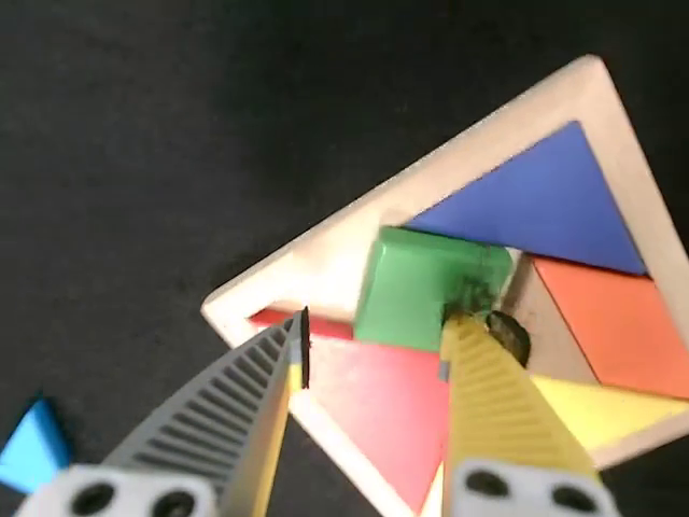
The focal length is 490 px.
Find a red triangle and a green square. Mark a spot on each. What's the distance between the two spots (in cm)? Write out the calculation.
Red triangle: pixel (378, 407), depth: about 14.9 cm
Green square: pixel (423, 283), depth: about 12.6 cm
Offset in the image plane: about 4.0 cm
Depth offset = 14.9 - 12.6 = 2.3 cm
Distance = sqrt(offset in the image plane^2 + depth offset^2) = sqrt(4.0^2 + 2.3^2) = 4.6 cm
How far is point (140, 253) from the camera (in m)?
0.137
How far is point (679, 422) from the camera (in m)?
0.147
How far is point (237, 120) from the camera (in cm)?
12.0
